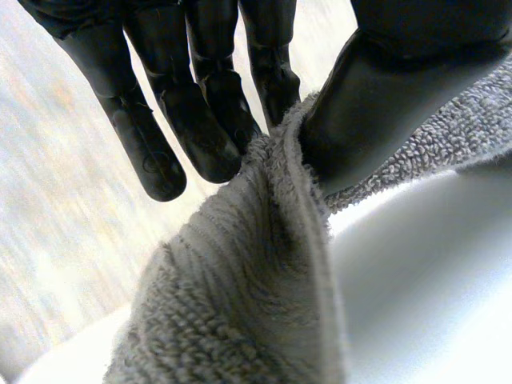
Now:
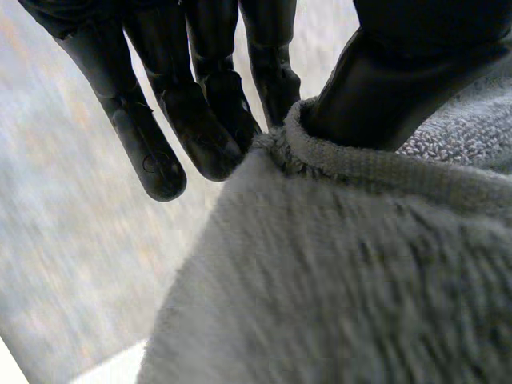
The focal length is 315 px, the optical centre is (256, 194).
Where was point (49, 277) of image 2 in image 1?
[5, 262]
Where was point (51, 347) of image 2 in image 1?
[15, 332]
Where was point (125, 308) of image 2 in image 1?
[90, 288]
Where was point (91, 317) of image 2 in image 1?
[55, 299]
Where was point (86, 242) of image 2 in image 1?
[41, 225]
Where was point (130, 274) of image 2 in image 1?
[91, 254]
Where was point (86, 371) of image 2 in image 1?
[55, 352]
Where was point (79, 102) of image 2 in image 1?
[17, 78]
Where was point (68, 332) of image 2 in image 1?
[32, 316]
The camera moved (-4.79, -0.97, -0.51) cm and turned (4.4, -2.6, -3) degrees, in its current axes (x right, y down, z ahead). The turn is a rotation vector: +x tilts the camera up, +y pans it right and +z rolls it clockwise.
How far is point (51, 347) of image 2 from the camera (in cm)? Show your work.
Same point in image 1: (15, 332)
Lens distortion: small
With the camera's turn undone = (15, 332) rotated by (-4.4, 2.6, 3) degrees = (22, 344)
Disparity in x = 22 − 51 = -29 px
Pixels from centre = 22 − 256 = -234 px
Depth = (focal length × move right − pixels from centre × move ahead) / disparity = (315 × (-4.79) − (-234) × (-0.51)) / (-29) = (-1508.85 − 119.34) / (-29) = -1628.19 / (-29) = 56.1 cm
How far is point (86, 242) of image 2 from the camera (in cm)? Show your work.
Same point in image 1: (41, 225)
Lens distortion: small
With the camera's turn undone = (41, 225) rotated by (-4.4, 2.6, 3) degrees = (58, 238)
Disparity in x = 58 − 86 = -28 px
Pixels from centre = 58 − 256 = -198 px
Depth = (focal length × move right − pixels from centre × move ahead) / disparity = (315 × (-4.79) − (-198) × (-0.51)) / (-28) = (-1508.85 − 100.98) / (-28) = -1609.83 / (-28) = 57.5 cm
